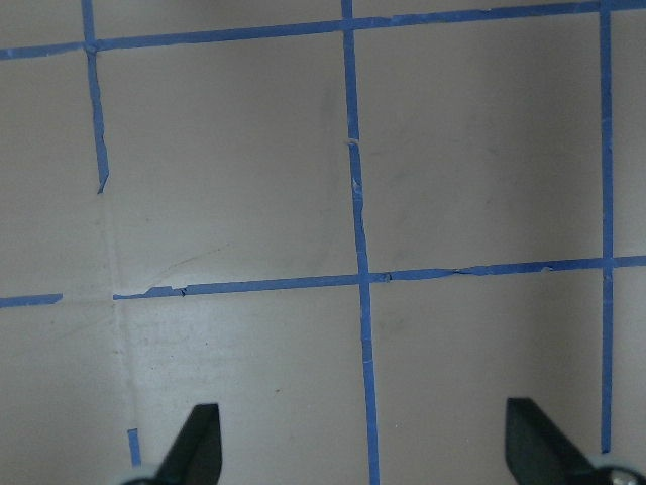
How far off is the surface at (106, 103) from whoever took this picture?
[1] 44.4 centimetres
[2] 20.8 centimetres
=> [1] 44.4 centimetres
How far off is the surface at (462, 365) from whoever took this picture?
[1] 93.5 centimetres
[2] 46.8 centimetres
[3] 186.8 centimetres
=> [2] 46.8 centimetres
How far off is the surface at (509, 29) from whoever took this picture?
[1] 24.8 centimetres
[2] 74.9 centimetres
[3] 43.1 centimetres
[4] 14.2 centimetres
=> [3] 43.1 centimetres
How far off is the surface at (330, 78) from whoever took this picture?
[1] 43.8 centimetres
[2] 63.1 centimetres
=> [1] 43.8 centimetres
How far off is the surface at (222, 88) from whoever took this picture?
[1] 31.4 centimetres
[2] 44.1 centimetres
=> [2] 44.1 centimetres
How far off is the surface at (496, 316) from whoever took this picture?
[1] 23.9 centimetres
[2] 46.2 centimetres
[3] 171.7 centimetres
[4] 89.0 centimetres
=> [2] 46.2 centimetres
